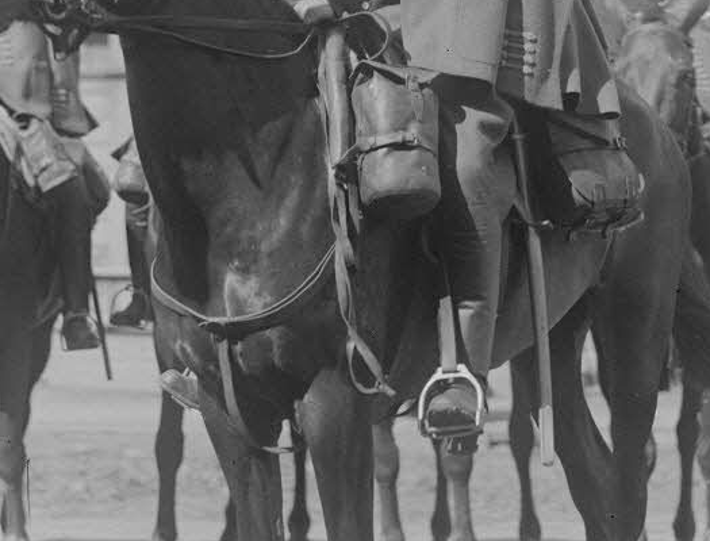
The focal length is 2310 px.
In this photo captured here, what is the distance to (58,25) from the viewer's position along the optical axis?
25.2ft

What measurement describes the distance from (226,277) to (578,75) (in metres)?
1.62

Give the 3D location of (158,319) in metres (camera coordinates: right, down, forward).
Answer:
(-0.72, 0.18, 8.56)

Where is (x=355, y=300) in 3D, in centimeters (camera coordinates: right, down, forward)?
(0, 11, 815)

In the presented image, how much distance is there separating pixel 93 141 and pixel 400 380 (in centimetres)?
1185

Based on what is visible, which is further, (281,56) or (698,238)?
(698,238)

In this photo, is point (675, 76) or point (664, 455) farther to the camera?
point (664, 455)

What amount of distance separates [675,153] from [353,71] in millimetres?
2350

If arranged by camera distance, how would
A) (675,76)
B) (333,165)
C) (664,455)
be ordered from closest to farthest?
(333,165), (675,76), (664,455)

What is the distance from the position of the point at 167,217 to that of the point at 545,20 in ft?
5.12

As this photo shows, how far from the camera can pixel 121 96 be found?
2022cm

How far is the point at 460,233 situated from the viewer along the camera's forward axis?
836cm

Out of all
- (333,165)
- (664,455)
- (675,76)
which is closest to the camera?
(333,165)

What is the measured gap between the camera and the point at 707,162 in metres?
12.7

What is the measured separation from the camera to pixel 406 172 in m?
7.97

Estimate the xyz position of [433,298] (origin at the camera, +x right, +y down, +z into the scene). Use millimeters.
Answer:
(290, 102, 8546)

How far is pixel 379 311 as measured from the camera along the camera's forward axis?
27.2 ft

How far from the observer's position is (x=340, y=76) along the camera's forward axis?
26.8ft

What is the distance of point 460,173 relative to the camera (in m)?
8.35

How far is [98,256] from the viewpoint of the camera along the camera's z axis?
2054cm

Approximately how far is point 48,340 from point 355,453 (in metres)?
5.19

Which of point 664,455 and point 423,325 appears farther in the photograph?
point 664,455

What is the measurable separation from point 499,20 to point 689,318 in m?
2.70
